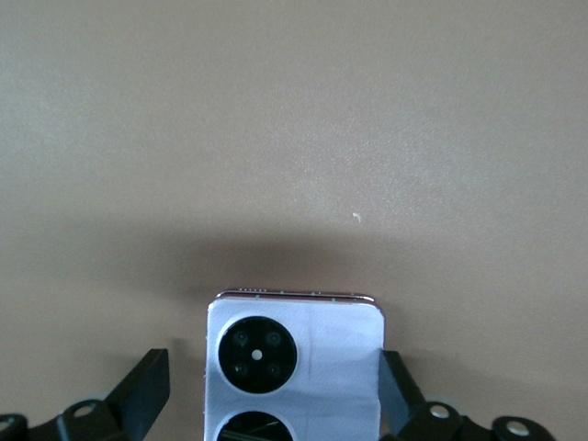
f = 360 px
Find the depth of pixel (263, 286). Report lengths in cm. Roughly 16.1cm from the viewpoint.
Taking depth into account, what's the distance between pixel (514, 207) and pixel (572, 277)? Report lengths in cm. approx 4.0cm
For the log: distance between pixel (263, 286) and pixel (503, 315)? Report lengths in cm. Close to 10.7cm.
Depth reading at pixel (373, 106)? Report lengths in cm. 15.5cm or so.
